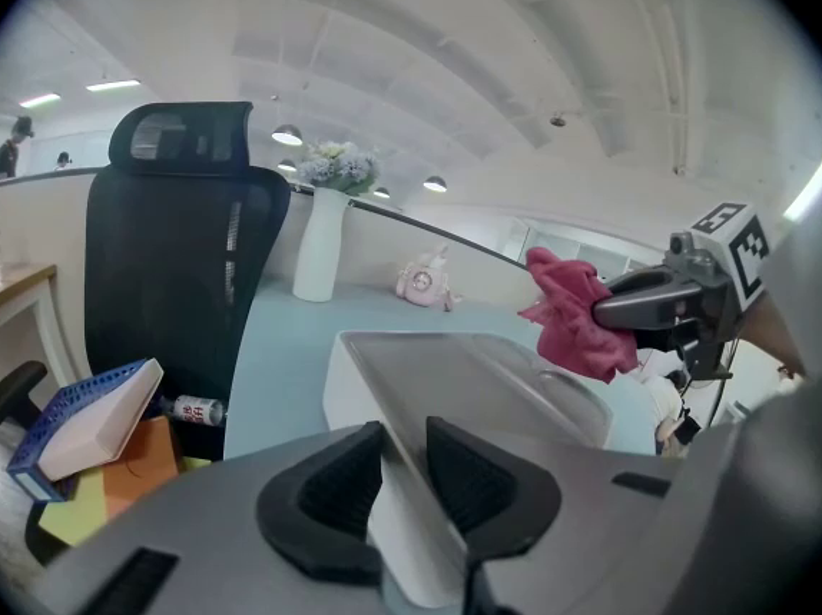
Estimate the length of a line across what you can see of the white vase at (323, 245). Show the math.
Physical size ≈ 8.2 cm
Edges: (302, 242), (340, 248)
Apparent size = sqrt((340 - 302)^2 + (248 - 242)^2) = 38 px
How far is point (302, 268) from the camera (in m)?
0.432
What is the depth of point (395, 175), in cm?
482.1
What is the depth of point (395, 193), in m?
5.306
